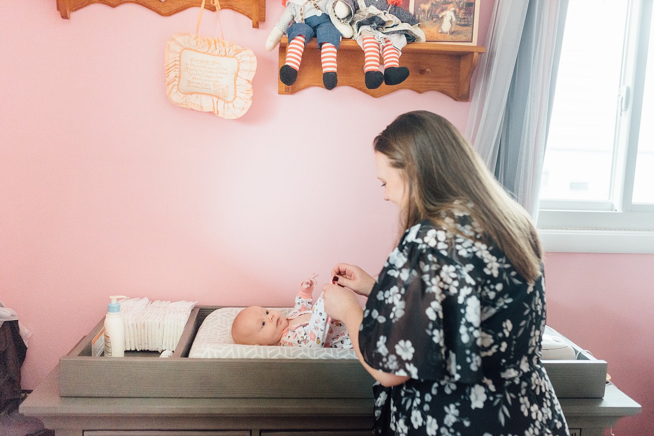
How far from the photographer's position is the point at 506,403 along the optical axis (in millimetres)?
1118

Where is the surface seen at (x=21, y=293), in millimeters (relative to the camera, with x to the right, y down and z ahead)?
(-1211, 300, 1947)

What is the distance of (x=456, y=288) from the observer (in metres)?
1.05

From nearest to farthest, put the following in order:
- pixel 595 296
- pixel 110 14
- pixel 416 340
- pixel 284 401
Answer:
1. pixel 416 340
2. pixel 284 401
3. pixel 110 14
4. pixel 595 296

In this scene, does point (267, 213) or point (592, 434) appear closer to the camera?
point (592, 434)

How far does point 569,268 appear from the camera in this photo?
2.17 metres

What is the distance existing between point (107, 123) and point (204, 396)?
1.11m

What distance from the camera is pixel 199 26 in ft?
6.03

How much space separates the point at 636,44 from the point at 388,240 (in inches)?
53.7

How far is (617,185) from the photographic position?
2.23m

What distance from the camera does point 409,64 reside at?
77.3 inches

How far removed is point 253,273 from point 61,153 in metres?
0.87

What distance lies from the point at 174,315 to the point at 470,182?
1.22 meters

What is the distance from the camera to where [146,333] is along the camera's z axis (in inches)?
70.7

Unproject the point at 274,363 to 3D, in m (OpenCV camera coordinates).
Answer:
(-0.15, 0.43, 1.45)

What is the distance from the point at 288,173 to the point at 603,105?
4.71 ft

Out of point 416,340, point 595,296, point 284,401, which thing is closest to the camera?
point 416,340

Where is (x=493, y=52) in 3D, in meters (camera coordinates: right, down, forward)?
(0.64, -0.63, 1.88)

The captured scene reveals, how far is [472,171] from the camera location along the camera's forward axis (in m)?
1.16

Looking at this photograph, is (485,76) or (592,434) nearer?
(592,434)

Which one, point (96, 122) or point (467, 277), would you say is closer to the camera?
point (467, 277)

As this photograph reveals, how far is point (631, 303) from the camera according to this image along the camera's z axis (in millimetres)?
2207

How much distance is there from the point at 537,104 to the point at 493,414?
1.17 metres
